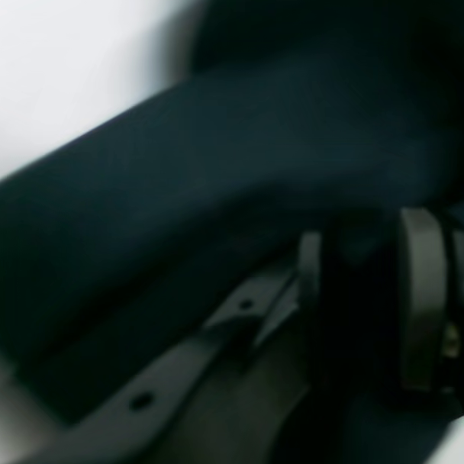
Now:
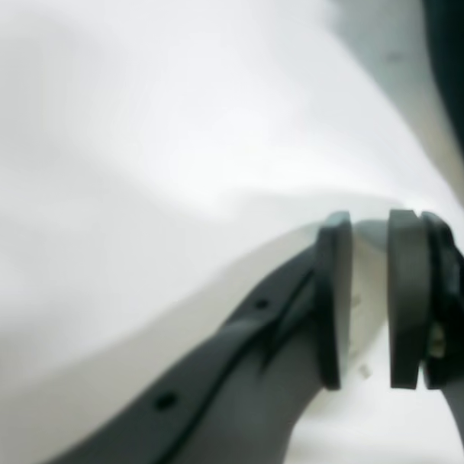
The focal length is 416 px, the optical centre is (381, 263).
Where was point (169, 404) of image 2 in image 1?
on the gripper
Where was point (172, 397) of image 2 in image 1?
on the gripper
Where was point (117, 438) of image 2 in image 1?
on the gripper
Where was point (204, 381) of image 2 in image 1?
on the gripper
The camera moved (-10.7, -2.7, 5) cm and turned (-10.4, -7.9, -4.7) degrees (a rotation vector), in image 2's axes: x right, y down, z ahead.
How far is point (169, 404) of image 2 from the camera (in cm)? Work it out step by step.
Match in image 1: it moves with the camera, so can't triangulate
Depth ≈ 6.1 cm
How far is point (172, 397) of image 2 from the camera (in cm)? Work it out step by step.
Match in image 1: it moves with the camera, so can't triangulate
Depth ≈ 6.1 cm
